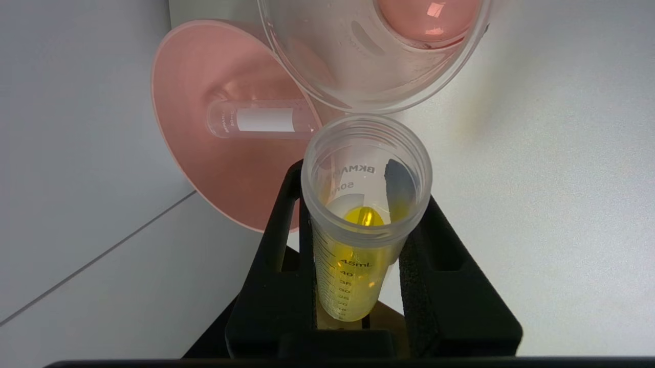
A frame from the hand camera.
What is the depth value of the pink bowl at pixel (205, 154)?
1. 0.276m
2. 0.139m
1
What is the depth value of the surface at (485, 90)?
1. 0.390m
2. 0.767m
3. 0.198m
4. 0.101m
3
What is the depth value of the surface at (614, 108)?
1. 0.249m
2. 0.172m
2
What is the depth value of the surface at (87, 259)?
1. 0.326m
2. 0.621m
1
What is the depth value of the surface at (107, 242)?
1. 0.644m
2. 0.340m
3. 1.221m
2
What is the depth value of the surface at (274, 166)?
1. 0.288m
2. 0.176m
1
